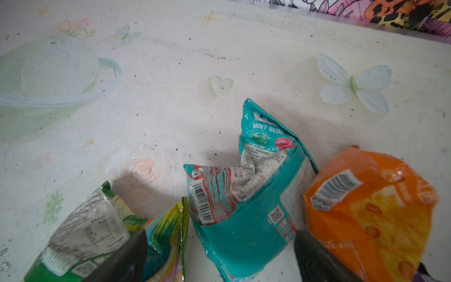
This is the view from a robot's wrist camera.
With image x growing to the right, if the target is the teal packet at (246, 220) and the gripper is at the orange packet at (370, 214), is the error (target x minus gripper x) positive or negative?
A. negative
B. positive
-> A
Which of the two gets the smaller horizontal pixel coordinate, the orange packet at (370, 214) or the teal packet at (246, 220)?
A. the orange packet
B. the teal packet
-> B
